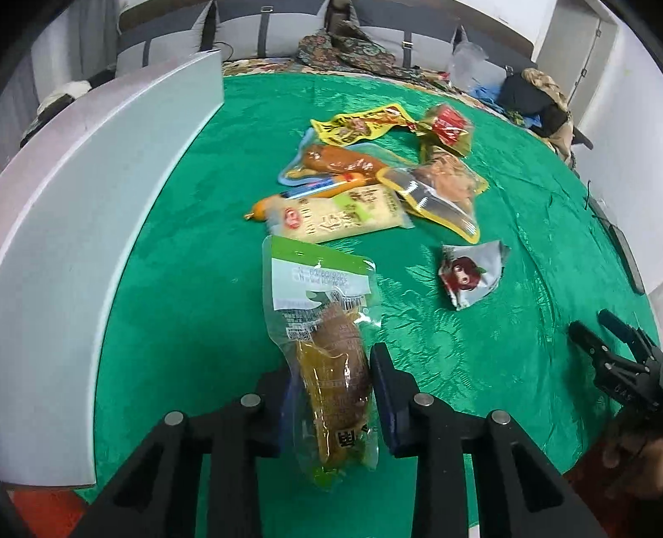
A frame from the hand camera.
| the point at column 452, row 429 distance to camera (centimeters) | 5.7 |
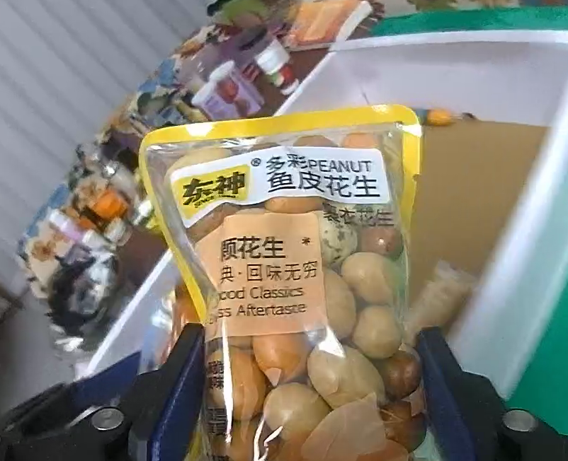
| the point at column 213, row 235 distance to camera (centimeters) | 11.7 |
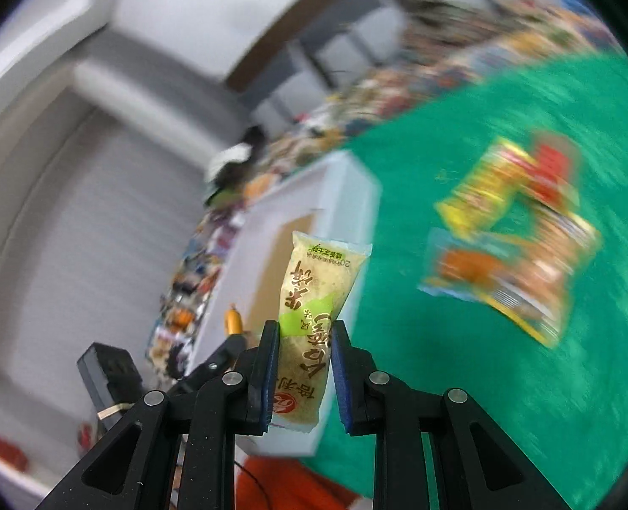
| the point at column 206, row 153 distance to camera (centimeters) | 171.2 |
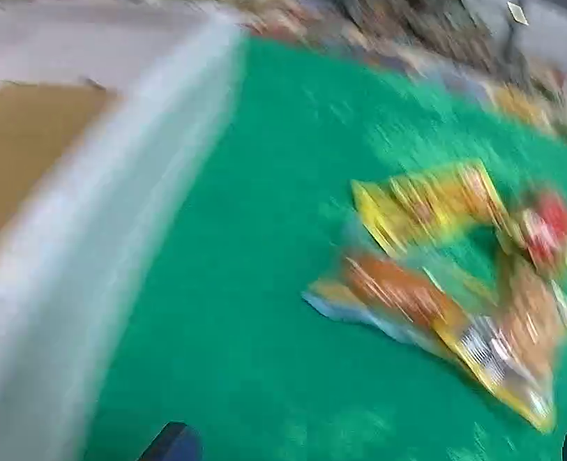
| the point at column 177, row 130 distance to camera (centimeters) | 31.0 |
